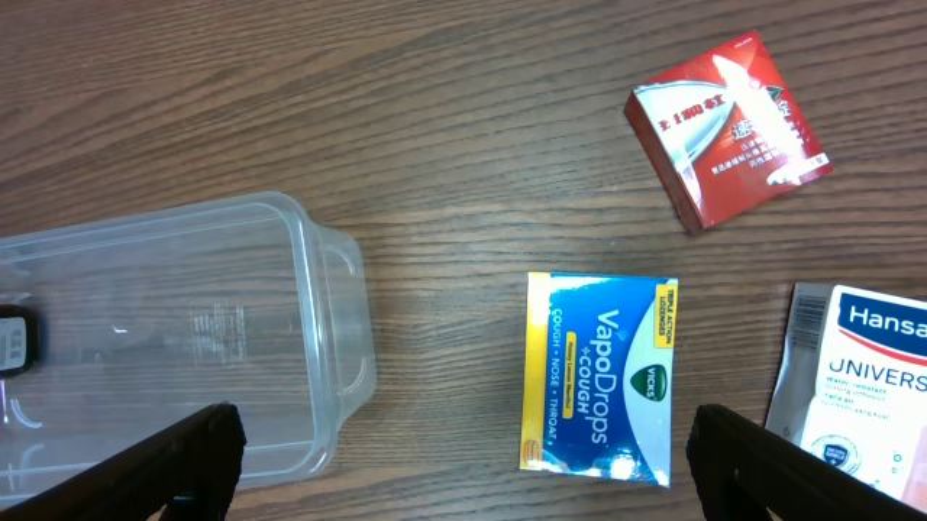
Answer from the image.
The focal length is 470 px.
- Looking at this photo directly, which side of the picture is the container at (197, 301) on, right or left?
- Left.
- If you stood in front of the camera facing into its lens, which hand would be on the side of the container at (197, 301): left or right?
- Right.
